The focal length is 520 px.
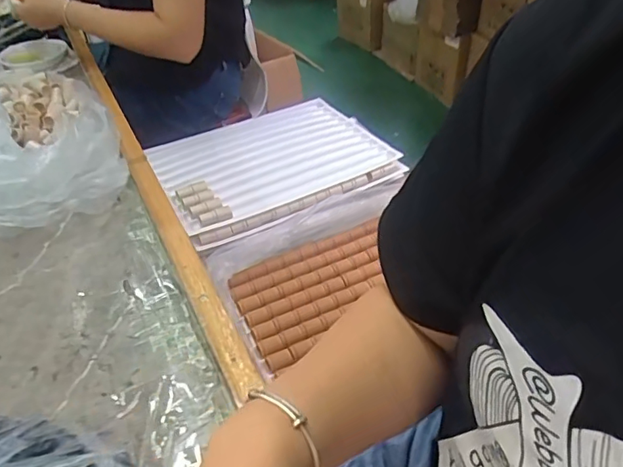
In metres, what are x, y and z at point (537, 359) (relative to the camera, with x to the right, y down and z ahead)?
(0.100, 0.056, 0.234)

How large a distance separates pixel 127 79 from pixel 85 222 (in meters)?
0.549

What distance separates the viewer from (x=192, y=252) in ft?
1.870

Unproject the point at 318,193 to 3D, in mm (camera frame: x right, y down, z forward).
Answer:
(12, -76, 977)

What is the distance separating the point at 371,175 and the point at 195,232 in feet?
1.178

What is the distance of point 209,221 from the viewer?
898 mm

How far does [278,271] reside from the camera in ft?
2.869

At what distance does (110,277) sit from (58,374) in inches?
5.30

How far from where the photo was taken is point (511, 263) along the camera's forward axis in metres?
0.237

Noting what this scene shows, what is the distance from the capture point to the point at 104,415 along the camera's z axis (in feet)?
1.483

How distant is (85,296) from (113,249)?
8.4cm

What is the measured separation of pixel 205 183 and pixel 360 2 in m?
2.122

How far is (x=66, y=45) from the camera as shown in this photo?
1.114 m

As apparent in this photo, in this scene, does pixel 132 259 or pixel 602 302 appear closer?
pixel 602 302

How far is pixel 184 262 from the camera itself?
565 millimetres

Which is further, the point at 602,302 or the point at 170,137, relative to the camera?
the point at 170,137

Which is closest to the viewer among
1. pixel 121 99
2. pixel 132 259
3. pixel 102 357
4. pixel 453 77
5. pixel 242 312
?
pixel 102 357

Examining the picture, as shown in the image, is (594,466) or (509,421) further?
(509,421)

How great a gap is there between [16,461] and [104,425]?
0.080 meters

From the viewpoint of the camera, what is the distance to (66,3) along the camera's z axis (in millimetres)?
1007

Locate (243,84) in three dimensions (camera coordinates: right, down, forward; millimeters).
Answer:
(-172, -375, 1306)

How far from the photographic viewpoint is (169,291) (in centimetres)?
56.4

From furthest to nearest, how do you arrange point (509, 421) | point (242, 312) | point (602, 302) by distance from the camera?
point (242, 312) → point (509, 421) → point (602, 302)
